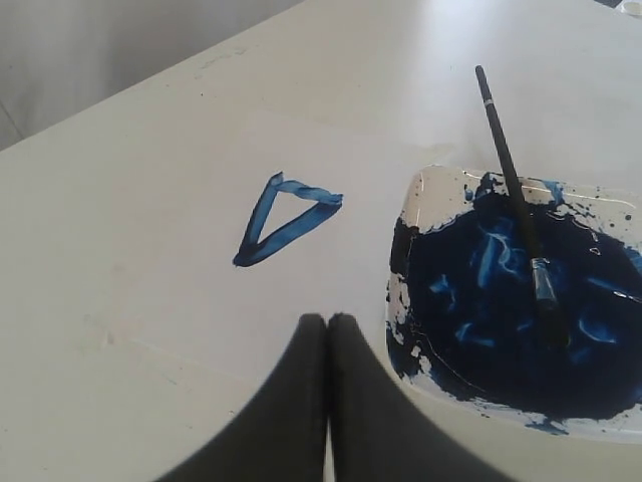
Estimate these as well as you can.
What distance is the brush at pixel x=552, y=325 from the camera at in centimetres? Somewhere near 39.9 centimetres.
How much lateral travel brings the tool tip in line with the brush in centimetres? About 18.5 centimetres right, I think.
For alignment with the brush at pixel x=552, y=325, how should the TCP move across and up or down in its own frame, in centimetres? Move 18.5 centimetres right and 14.9 centimetres down.
